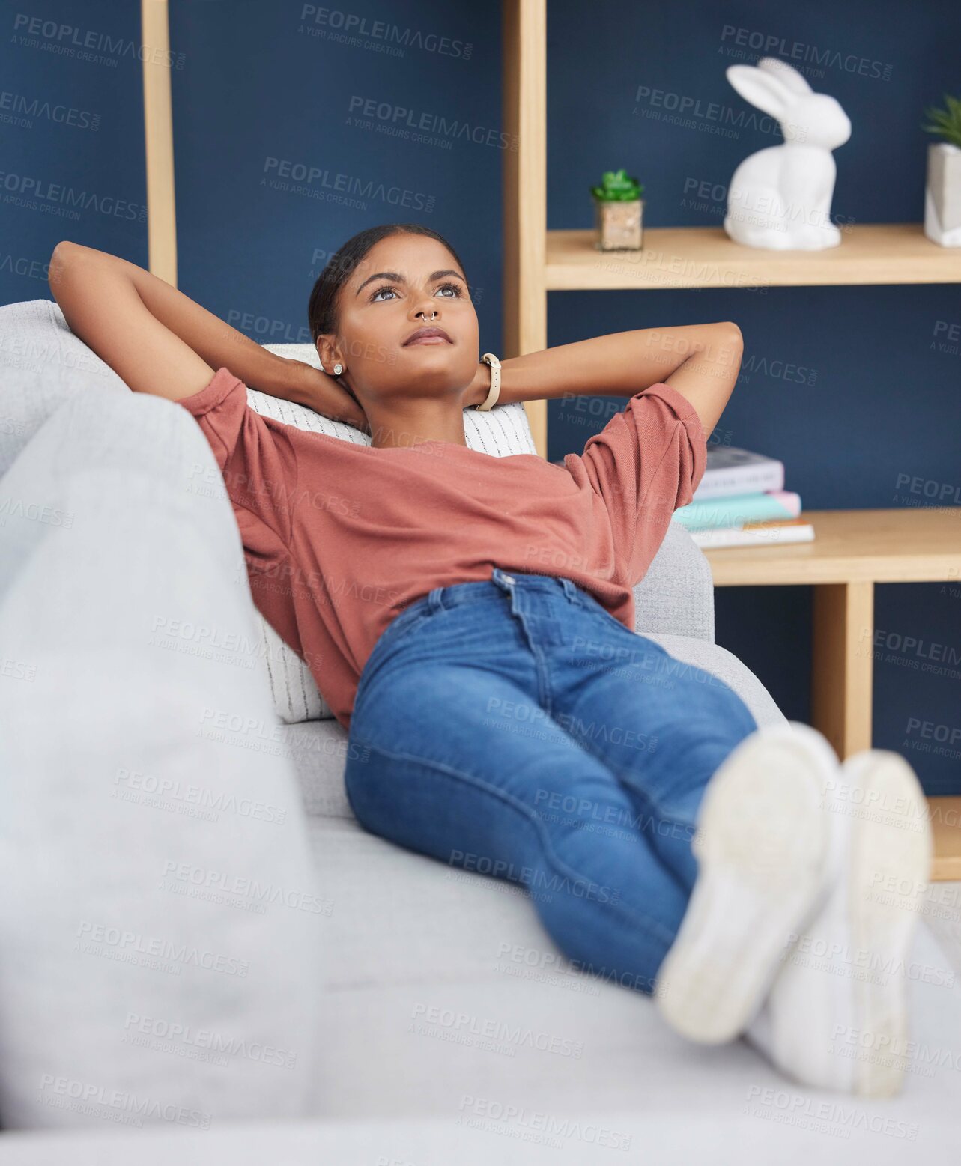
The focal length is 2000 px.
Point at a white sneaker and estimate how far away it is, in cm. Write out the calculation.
Pixel: (855, 939)
Edges: (825, 1088), (892, 752)
Span in pixels = sqrt((892 - 825)**2 + (1088 - 752)**2) = 343 px
Physical span ~ 23.5 cm
Depth = focal length * physical span / span in pixels = 2000 * 23.5 / 343 = 137.0 cm
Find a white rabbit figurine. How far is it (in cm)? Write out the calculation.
Pixel: (787, 167)
Edges: (785, 249), (787, 64)
Span in pixels = sqrt((787 - 785)**2 + (249 - 64)**2) = 185 px
Physical span ~ 23.3 cm
Depth = focal length * physical span / span in pixels = 2000 * 23.3 / 185 = 251.9 cm
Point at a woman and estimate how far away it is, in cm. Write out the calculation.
Pixel: (540, 644)
Edges: (71, 245), (897, 1084)
Span in pixels = sqrt((897 - 71)**2 + (1084 - 245)**2) = 1177 px
Physical span ~ 107.9 cm
Depth = focal length * physical span / span in pixels = 2000 * 107.9 / 1177 = 183.3 cm
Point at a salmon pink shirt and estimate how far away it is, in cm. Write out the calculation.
Pixel: (437, 518)
Edges: (240, 536), (693, 490)
Span in pixels = sqrt((693 - 240)**2 + (536 - 490)**2) = 455 px
Physical span ~ 45.6 cm
Depth = focal length * physical span / span in pixels = 2000 * 45.6 / 455 = 200.4 cm
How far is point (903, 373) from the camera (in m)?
2.799
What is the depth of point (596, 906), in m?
1.499
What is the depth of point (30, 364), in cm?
192.2
